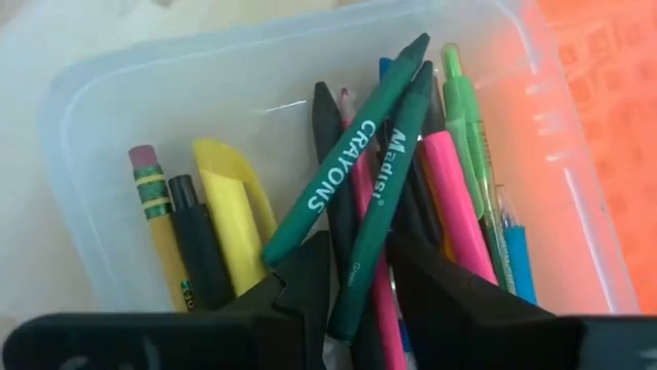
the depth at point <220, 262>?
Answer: 9.6 centimetres
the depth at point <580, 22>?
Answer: 15.1 centimetres
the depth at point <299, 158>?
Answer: 11.4 centimetres
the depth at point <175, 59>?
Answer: 10.5 centimetres
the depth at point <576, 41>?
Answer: 15.0 centimetres
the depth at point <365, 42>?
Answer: 12.3 centimetres
